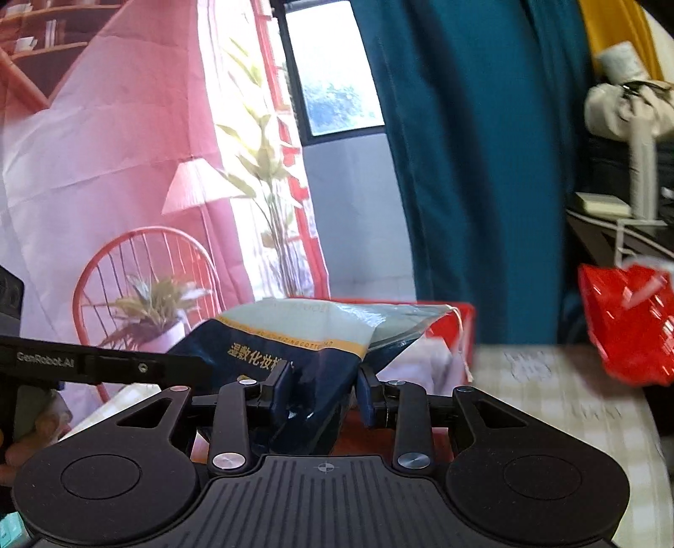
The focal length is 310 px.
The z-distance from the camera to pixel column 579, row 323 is 0.54 metres.
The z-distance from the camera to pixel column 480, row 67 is 0.31 metres.
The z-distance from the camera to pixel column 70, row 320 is 0.50 metres.
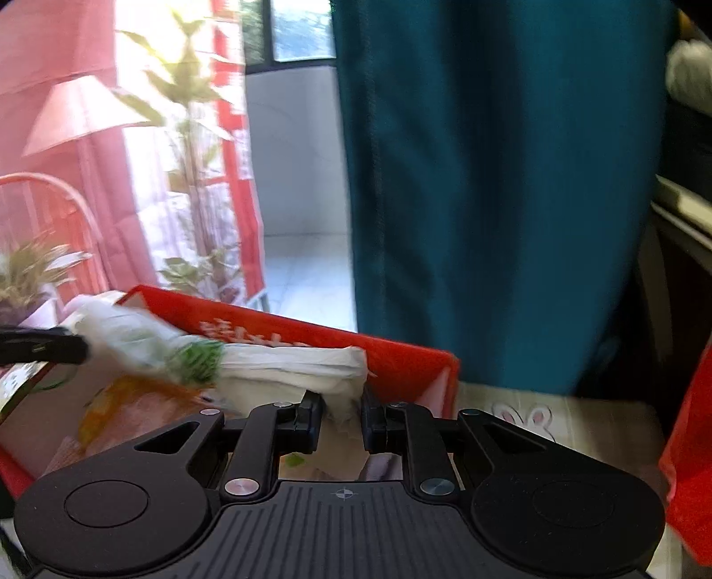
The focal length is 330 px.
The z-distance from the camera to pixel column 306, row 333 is 0.24 metres.
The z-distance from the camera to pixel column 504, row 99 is 0.19 metres.
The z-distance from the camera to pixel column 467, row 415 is 0.09 metres.
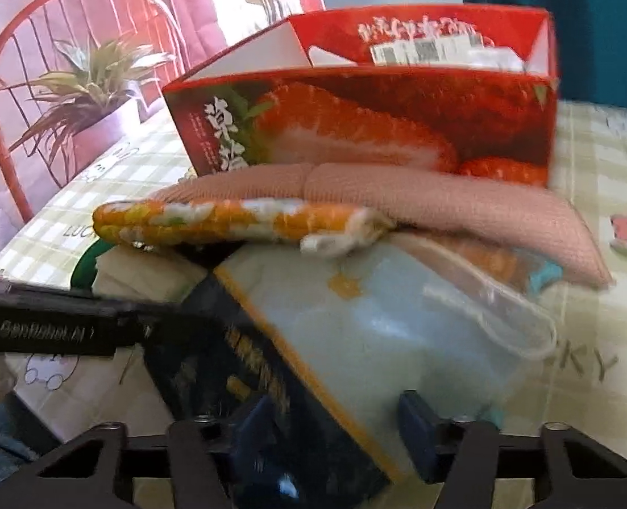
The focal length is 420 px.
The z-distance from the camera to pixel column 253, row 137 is 0.33 metres.
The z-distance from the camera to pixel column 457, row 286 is 0.19 metres.
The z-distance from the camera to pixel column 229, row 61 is 0.40 metres.
